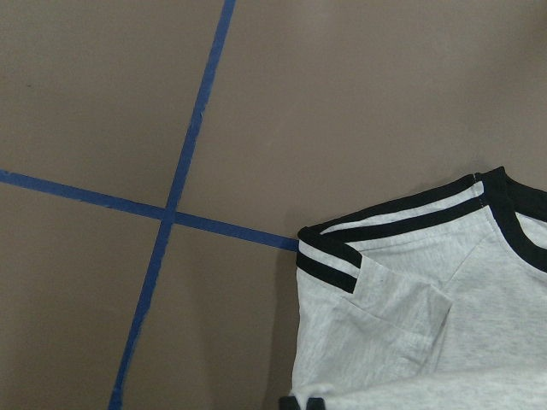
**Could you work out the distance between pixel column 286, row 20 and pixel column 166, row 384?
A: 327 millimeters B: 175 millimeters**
A

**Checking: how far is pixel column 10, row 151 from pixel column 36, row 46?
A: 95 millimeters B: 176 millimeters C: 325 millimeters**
A

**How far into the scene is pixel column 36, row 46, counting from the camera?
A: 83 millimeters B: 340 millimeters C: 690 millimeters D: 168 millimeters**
B

